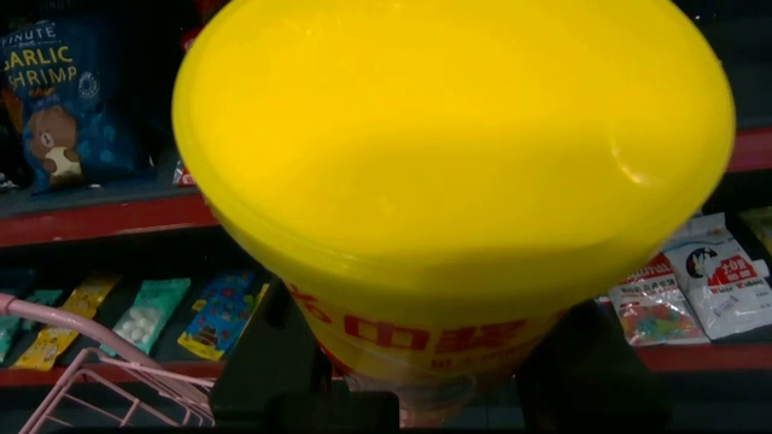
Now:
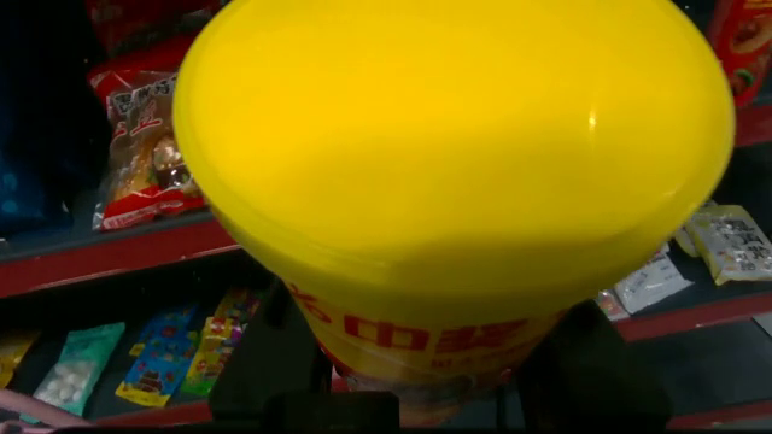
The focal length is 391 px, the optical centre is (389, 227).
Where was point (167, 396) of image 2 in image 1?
[221, 351]
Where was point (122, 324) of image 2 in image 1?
[188, 280]
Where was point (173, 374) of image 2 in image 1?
[228, 332]
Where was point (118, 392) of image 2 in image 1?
[180, 341]
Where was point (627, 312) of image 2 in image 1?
[708, 337]
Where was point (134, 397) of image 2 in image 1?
[193, 347]
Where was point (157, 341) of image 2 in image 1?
[217, 300]
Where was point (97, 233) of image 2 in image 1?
[176, 187]
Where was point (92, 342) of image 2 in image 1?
[161, 293]
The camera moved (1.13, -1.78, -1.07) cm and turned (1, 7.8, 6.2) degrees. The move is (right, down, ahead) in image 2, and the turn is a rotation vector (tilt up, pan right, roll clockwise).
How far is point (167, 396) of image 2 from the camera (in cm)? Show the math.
In image 1: (221, 351)
Lens distortion: small
Without the rotation = (221, 351) rotated by (-1, -7.8, -6.2) degrees = (169, 389)
Shift in y = 389 − 396 = -7 px, too small to triangulate
Depth ≈ 74.6 cm
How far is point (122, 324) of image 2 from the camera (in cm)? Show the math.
In image 1: (188, 280)
Lens distortion: small
Without the rotation = (188, 280) rotated by (-1, -7.8, -6.2) degrees = (123, 318)
Shift in y = 318 − 324 = -6 px, too small to triangulate
Depth ≈ 89.4 cm
